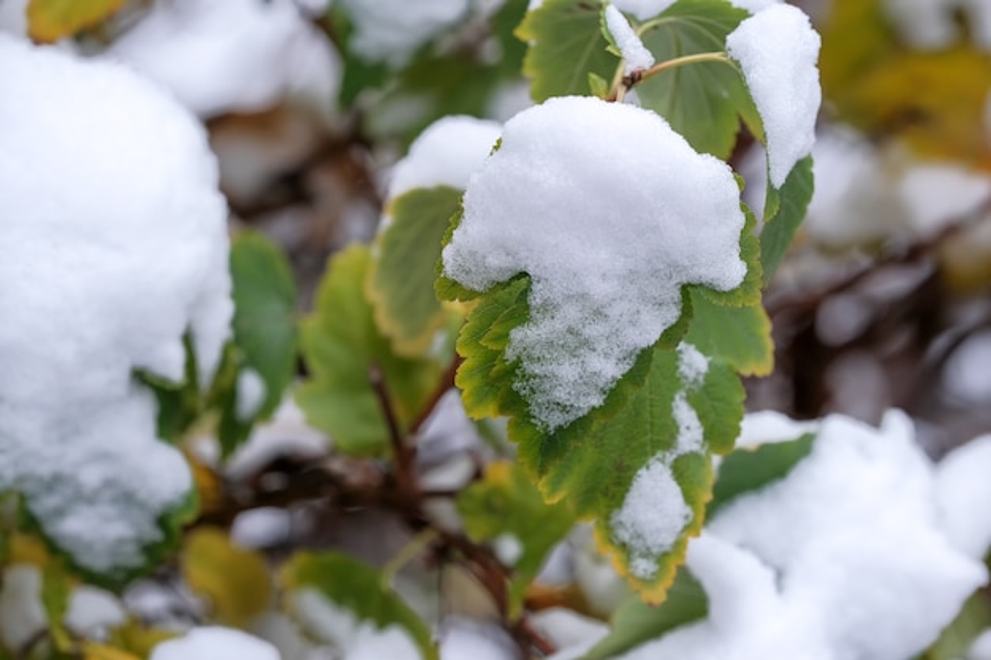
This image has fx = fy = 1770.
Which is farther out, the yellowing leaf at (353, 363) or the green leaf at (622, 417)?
the yellowing leaf
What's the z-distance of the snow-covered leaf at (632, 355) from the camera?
approximately 21.0 cm
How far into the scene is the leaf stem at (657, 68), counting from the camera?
approximately 22.1 cm
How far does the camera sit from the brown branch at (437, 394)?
approximately 28.5 cm
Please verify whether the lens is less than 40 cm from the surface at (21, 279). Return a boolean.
true
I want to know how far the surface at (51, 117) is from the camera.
approximately 26.4 cm
